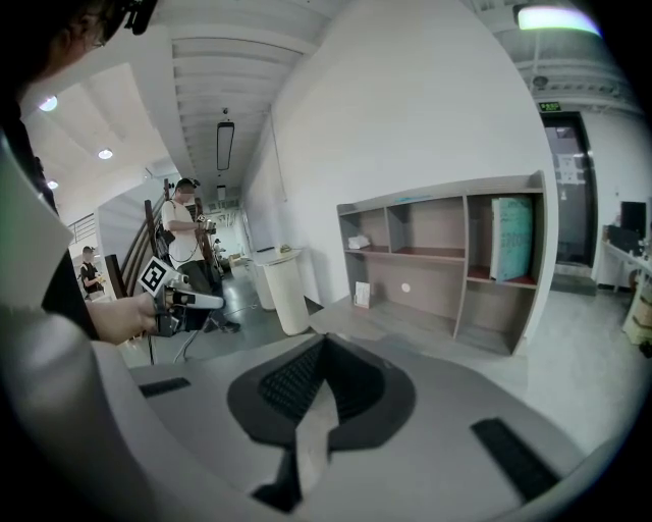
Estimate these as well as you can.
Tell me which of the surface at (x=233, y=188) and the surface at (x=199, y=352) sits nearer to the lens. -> surface at (x=199, y=352)
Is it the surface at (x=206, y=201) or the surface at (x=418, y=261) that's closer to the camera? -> surface at (x=418, y=261)
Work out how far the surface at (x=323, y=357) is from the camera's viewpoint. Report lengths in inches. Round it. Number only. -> 4
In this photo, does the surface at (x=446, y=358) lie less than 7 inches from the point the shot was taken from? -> no
